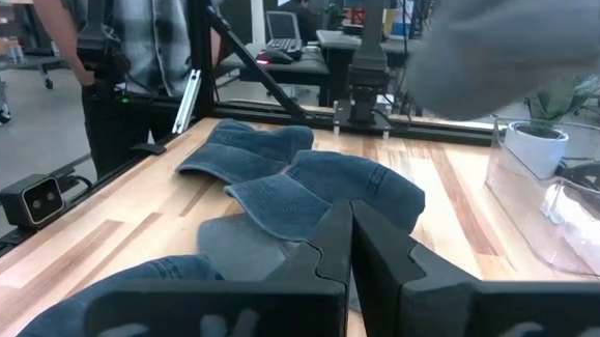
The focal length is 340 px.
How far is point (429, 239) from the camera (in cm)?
41.9
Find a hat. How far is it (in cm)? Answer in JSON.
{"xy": [285, 199], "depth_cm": 36.3}
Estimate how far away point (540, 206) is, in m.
0.474
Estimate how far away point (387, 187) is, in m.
0.353
